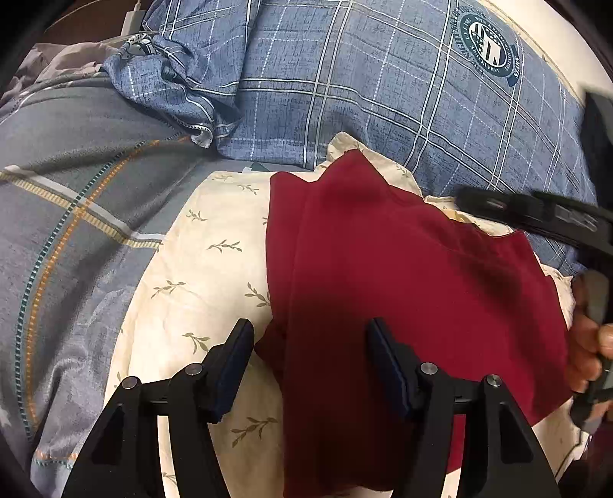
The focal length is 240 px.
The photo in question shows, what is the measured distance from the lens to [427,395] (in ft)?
0.206

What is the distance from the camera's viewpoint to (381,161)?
0.281 meters

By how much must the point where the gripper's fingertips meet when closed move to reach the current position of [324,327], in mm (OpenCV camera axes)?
(8, -2, -15)

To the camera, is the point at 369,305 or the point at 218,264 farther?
the point at 218,264

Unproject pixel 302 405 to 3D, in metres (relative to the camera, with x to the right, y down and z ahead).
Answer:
(-0.003, 0.065, 0.093)

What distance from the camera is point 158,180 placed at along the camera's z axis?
18.9cm

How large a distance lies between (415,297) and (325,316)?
0.060 m

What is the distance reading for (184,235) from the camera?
0.171 m

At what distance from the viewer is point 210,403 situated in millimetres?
61

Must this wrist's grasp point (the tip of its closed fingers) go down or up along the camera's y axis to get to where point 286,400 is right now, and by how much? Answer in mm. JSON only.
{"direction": "down", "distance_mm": 27}

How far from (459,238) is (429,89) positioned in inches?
8.41

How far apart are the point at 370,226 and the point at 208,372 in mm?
136

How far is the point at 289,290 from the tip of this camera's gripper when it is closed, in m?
0.022

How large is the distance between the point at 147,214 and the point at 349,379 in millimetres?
209

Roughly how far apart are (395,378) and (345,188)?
13.5 cm

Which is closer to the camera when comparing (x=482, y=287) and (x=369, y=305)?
(x=369, y=305)

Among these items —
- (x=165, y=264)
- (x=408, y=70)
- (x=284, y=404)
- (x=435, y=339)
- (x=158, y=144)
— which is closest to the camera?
(x=284, y=404)

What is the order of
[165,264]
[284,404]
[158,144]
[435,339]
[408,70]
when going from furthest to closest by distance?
1. [408,70]
2. [158,144]
3. [165,264]
4. [435,339]
5. [284,404]

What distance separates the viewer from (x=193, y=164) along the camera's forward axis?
0.241 meters

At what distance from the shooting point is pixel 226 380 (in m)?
0.074

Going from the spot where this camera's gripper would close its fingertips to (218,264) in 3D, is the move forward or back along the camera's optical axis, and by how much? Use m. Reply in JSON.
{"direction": "forward", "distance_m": 0.022}

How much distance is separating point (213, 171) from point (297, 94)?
14.1 cm

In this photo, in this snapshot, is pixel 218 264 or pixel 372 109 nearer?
pixel 218 264

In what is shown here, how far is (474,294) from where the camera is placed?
0.147 metres

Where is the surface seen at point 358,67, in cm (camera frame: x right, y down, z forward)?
(6.2, -24.6, 22.0)

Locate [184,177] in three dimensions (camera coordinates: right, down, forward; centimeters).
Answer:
(-14.1, -9.4, 22.6)

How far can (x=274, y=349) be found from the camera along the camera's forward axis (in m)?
0.117
